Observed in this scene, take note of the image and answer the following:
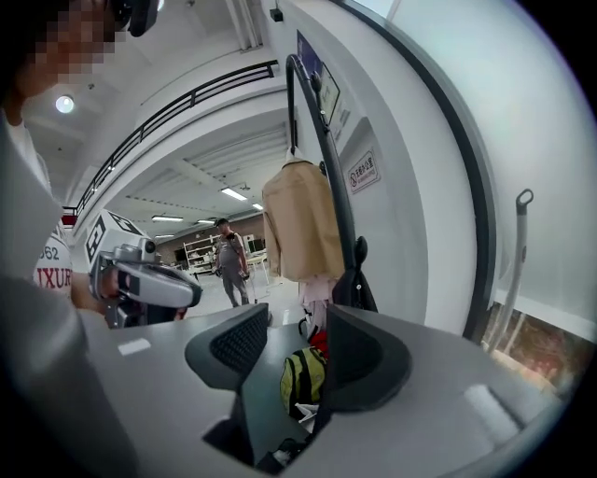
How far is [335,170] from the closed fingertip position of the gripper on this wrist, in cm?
20.1

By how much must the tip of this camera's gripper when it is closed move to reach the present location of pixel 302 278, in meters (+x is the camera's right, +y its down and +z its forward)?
(0.041, 0.204, 0.744)

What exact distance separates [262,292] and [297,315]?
1.548 metres

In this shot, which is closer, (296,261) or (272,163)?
(296,261)

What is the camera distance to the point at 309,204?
80.3cm

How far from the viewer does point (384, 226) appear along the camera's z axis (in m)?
0.468

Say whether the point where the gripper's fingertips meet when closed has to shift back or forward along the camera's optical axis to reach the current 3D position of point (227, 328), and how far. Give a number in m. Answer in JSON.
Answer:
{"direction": "back", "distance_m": 0.050}

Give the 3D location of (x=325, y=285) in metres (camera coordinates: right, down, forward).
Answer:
(0.209, 0.361, 1.014)

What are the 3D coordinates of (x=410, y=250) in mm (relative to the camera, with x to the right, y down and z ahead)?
(299, 36, 312)

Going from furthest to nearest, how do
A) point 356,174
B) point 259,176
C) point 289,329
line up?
point 259,176 > point 289,329 > point 356,174

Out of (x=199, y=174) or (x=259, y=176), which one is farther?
(x=259, y=176)

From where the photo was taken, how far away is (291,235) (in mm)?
821

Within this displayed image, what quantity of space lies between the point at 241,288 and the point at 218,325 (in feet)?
8.823

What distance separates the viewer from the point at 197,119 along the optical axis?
1257mm

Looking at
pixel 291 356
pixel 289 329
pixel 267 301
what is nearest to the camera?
pixel 291 356

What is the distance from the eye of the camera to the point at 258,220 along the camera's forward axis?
5358mm

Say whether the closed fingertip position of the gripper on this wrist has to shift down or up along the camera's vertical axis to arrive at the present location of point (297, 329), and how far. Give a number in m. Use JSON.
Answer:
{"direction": "down", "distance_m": 0.983}

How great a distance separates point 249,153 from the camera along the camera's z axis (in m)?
2.442

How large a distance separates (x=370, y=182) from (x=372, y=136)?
170mm

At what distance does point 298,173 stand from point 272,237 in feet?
1.405

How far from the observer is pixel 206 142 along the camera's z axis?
1.439 meters

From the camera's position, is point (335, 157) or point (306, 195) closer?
point (335, 157)

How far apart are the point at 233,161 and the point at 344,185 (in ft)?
10.095

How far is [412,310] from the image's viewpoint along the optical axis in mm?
317

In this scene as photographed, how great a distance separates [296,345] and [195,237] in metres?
6.129

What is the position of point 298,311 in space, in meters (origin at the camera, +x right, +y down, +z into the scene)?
(0.030, 1.199, 2.121)

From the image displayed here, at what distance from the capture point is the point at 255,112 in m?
1.269
